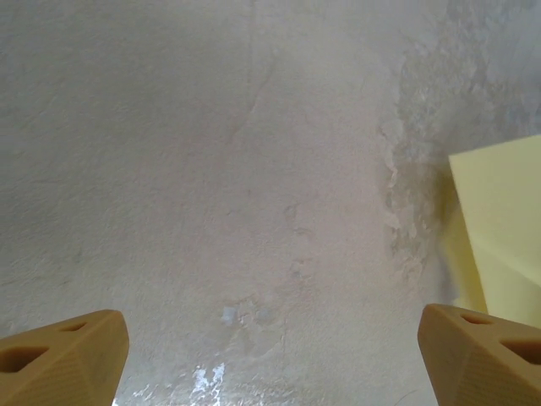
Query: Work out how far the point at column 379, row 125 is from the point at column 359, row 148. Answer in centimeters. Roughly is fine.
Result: 3 centimeters
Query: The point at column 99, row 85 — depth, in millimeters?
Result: 132 millimeters
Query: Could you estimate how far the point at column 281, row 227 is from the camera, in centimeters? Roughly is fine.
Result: 18 centimeters
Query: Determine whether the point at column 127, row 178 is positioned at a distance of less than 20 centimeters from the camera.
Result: Yes
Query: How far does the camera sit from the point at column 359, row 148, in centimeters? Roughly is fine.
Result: 21 centimeters
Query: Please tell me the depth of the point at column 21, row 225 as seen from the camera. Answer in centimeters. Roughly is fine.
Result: 12 centimeters
